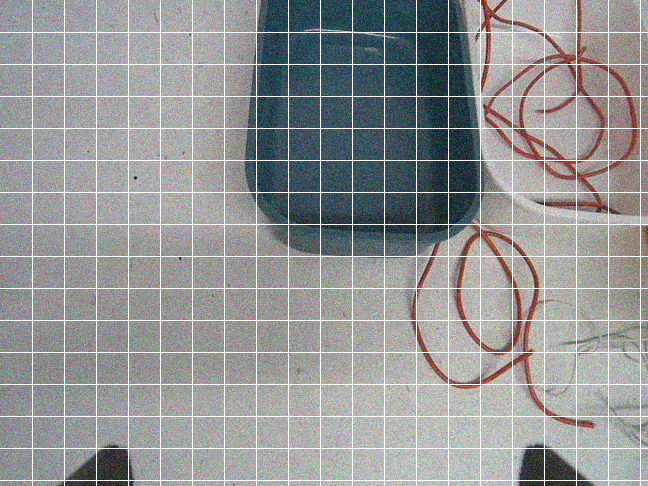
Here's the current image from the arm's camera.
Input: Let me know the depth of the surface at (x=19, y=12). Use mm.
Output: The depth is 379 millimetres.
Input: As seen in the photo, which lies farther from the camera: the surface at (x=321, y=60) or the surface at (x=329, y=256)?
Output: The surface at (x=321, y=60) lies farther out.
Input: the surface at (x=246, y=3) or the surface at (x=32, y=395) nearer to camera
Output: That's the surface at (x=32, y=395).
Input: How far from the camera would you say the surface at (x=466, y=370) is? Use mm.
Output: About 311 millimetres from the camera.
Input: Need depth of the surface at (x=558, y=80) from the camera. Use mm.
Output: I'd estimate 435 millimetres.
